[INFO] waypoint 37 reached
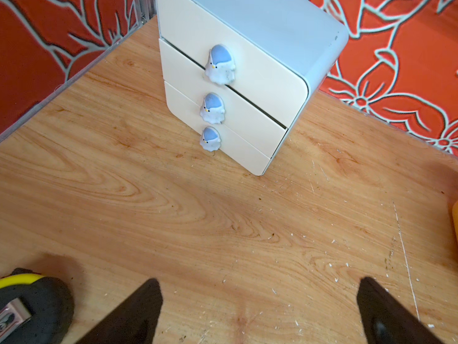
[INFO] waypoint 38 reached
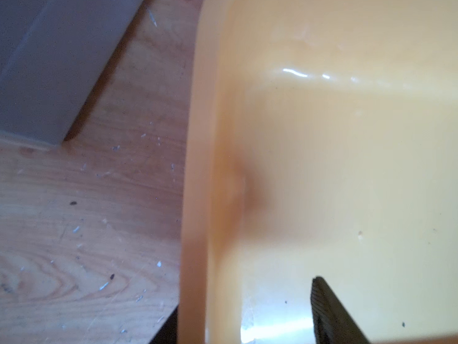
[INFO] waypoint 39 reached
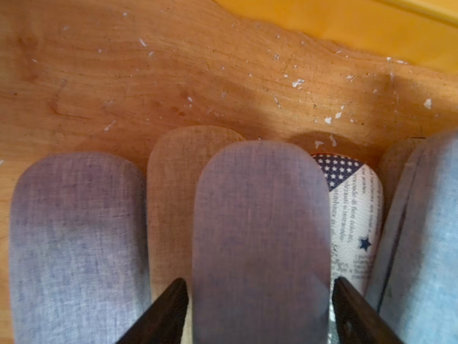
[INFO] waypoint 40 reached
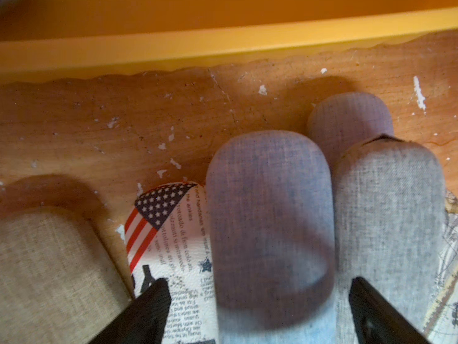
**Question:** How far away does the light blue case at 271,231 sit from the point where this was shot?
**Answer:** 9.0 cm.

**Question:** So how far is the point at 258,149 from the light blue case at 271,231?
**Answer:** 3.4 cm.

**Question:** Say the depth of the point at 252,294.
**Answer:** 9.4 cm.

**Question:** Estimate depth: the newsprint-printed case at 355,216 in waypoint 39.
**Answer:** 10.9 cm.

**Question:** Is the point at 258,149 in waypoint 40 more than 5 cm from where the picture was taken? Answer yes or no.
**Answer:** Yes.

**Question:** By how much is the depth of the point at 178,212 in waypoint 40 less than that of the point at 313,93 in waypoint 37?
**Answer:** 5.8 cm.

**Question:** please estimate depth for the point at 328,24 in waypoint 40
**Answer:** 7.6 cm.

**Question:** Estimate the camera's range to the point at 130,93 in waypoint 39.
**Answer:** 14.0 cm.

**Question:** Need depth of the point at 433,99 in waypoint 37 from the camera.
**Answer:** 38.6 cm.

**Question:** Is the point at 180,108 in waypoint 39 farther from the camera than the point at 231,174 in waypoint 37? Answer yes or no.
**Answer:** No.

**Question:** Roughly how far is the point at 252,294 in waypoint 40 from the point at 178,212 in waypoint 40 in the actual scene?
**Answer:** 5.8 cm.

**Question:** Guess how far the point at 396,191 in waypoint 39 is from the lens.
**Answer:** 10.5 cm.

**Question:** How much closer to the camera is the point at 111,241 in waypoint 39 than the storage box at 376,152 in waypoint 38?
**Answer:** 3.1 cm.

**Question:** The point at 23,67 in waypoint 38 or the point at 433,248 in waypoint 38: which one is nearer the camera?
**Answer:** The point at 23,67 in waypoint 38.

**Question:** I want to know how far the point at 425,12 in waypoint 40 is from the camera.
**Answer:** 7.9 cm.

